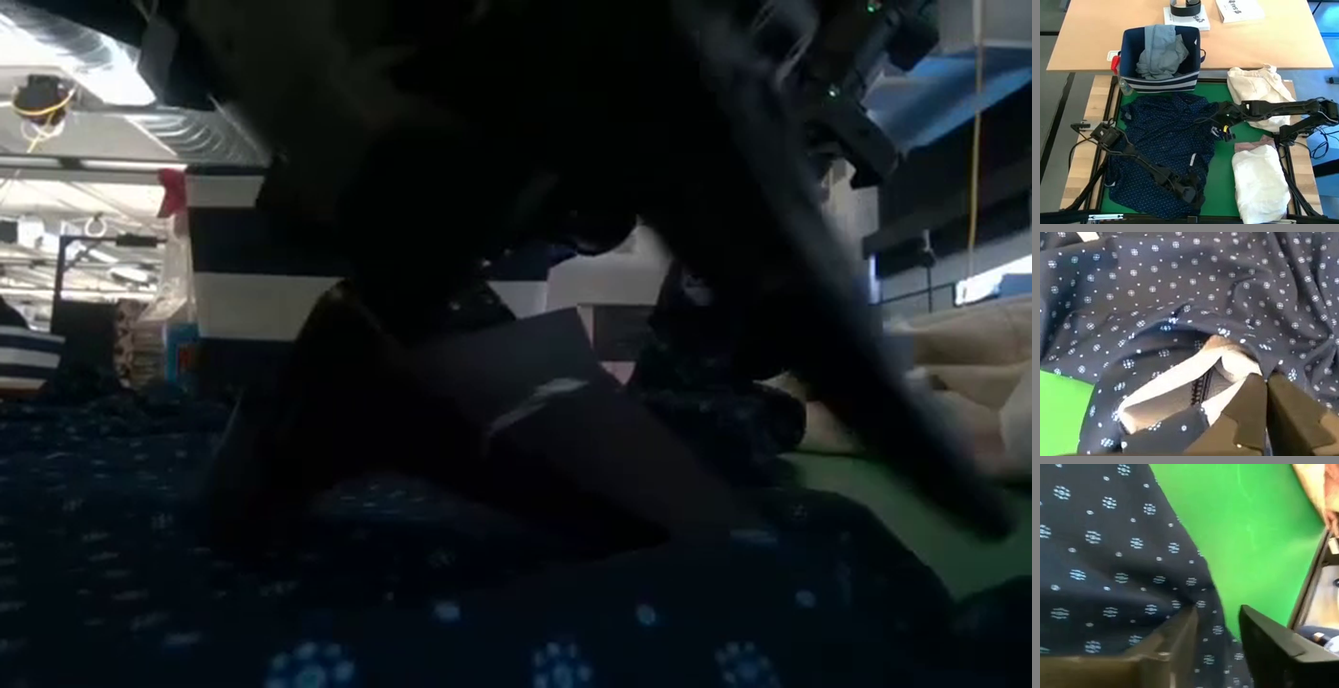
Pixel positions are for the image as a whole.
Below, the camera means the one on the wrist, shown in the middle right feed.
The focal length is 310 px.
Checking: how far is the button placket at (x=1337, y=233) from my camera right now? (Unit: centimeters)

Roughly 24.2 centimeters from the viewpoint.

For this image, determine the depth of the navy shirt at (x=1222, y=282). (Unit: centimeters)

I'd say 24.3 centimeters.

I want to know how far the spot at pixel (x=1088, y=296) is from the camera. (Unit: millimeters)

That's 236 millimeters.

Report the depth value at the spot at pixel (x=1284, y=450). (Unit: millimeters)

Roughly 77 millimeters from the viewpoint.

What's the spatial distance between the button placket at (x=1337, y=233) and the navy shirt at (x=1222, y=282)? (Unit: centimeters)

Roughly 10.5 centimeters in a straight line.

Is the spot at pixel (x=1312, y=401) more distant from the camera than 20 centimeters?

No

